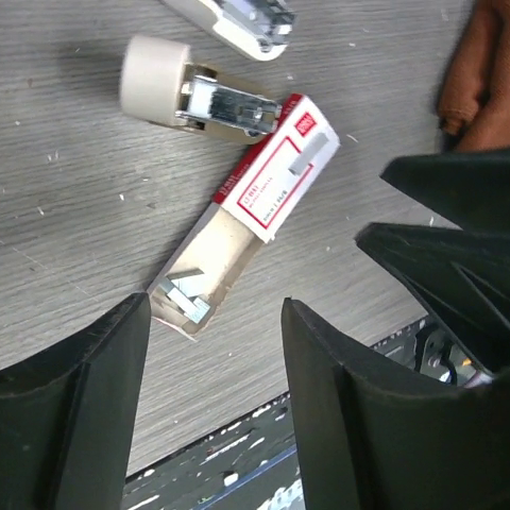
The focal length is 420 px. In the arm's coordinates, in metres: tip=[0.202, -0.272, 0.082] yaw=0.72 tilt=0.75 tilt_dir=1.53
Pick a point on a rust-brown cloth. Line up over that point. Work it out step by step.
Rust-brown cloth: at (499, 101)
Spot straight below the gripper: (140, 249)
Offset right in the picture ≈ 0.231 m
Offset up in the picture ≈ 0.070 m
Picture right, in the arm's axes = (cos(yaw), sin(yaw)) = (cos(0.72), sin(0.72)) = (0.752, 0.659)
Picture up, in the arm's axes = (-sin(yaw), cos(yaw)) = (-0.659, 0.752)
Move = offset right · picture right + offset up · picture up = 0.231 · (0.752, 0.659) + 0.070 · (-0.659, 0.752) = (0.128, 0.205) m
Goal = tip + move = (0.202, -0.272) + (0.128, 0.205) = (0.330, -0.067) m
Distance to move = √(0.128² + 0.205²) = 0.242 m
Lined up already (within 0.02 m)? 0.242 ≥ 0.02, so no
